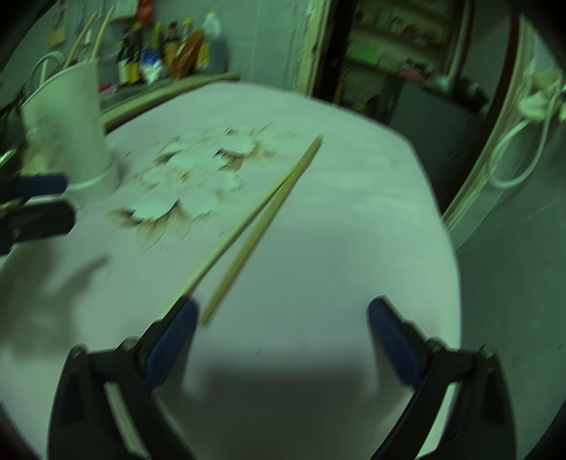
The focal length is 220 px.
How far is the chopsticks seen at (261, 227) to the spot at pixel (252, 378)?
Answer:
0.097 meters.
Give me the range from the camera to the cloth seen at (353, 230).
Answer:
0.156 meters.
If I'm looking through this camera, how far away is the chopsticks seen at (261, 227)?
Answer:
0.150 meters.
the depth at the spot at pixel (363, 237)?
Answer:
0.152 meters.
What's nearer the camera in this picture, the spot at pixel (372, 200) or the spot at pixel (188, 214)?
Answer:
The spot at pixel (188, 214).
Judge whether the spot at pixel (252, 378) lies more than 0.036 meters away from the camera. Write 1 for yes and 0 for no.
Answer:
1
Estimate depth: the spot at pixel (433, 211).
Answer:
0.186 meters.
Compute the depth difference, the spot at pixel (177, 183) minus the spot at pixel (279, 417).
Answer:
0.091 meters.
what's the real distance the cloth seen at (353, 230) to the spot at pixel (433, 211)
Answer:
0.111 meters.
